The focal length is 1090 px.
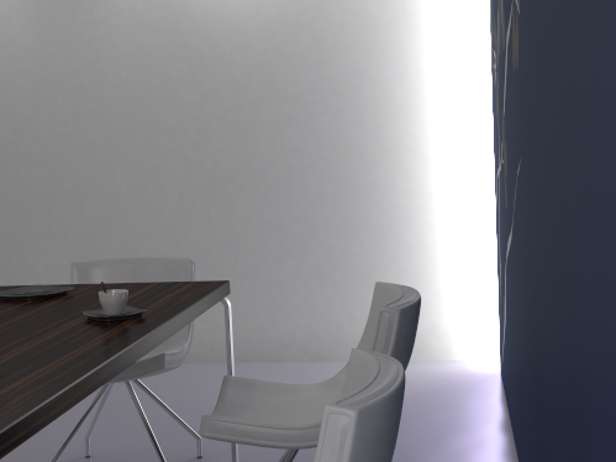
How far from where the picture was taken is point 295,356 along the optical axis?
6.17 metres

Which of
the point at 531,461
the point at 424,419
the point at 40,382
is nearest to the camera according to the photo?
the point at 40,382

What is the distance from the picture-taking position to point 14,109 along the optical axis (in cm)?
626

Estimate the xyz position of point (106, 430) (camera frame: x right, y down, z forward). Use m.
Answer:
(-0.89, 0.89, 4.83)

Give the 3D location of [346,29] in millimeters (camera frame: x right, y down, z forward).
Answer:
(207, -1100, 5978)

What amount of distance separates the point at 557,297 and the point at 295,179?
12.6 feet

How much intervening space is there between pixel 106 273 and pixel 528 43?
213cm

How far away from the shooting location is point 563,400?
2.24 meters

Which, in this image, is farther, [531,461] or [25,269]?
[25,269]

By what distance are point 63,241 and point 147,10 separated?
4.63 feet

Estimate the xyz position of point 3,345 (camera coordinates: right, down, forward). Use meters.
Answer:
(-0.74, 0.28, 2.62)

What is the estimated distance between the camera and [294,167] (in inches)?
239

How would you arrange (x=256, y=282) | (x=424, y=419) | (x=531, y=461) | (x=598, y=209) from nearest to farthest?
1. (x=598, y=209)
2. (x=531, y=461)
3. (x=424, y=419)
4. (x=256, y=282)

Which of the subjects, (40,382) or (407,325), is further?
(407,325)

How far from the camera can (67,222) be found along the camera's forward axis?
6.28m

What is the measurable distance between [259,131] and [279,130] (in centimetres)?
11

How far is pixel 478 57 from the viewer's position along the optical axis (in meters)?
5.90

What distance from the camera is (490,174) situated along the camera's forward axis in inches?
234

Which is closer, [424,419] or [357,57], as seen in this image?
[424,419]

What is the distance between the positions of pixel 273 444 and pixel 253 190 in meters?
3.31

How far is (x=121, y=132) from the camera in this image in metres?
6.19

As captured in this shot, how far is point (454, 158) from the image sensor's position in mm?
5966

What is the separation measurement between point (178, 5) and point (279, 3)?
0.57m
